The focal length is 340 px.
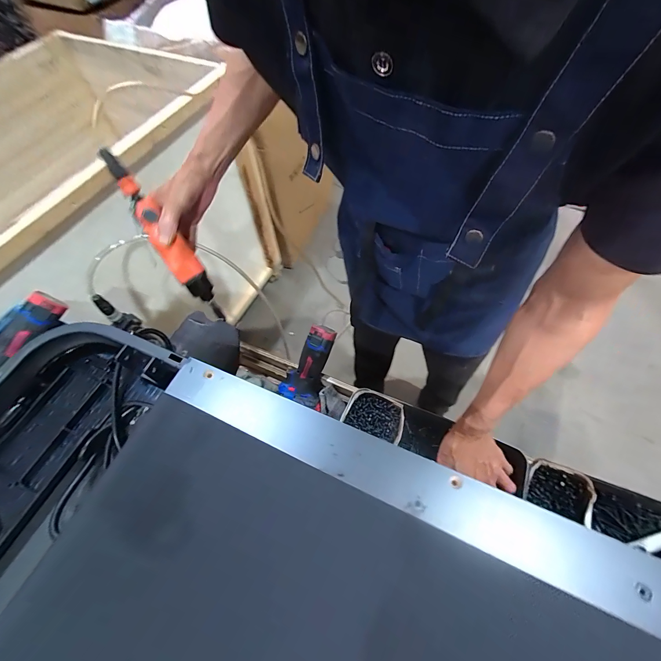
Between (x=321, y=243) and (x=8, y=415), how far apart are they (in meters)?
1.388

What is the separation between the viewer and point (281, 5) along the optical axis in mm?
258

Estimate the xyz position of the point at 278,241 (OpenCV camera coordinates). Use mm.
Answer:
(-216, -377, 1430)

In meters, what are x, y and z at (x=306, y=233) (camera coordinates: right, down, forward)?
(-0.106, -0.452, 1.566)

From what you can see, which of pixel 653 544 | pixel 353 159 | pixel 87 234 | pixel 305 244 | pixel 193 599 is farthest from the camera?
pixel 305 244

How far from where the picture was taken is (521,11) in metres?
0.155

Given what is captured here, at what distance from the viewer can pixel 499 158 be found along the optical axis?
227 mm

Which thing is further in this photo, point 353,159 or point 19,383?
point 19,383

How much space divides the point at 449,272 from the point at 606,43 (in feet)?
1.045

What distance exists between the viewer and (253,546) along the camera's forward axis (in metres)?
0.495

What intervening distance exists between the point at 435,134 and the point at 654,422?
1.604 m

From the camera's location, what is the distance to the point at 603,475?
1.152 metres

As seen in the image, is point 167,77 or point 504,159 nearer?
point 504,159

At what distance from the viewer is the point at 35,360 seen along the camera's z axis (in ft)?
1.273

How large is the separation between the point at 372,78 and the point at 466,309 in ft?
1.369

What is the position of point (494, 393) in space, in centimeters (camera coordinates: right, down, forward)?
(21.6, 8.2, 43.1)

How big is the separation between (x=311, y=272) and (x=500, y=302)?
4.028ft

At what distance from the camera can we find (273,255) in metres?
1.472

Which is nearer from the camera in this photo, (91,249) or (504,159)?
(504,159)

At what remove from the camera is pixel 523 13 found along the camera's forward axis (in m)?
0.155

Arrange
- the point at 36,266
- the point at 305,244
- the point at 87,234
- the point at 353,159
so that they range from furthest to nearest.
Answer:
the point at 305,244
the point at 87,234
the point at 36,266
the point at 353,159

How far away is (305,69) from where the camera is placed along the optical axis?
277 millimetres

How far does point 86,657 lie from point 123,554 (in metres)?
0.103
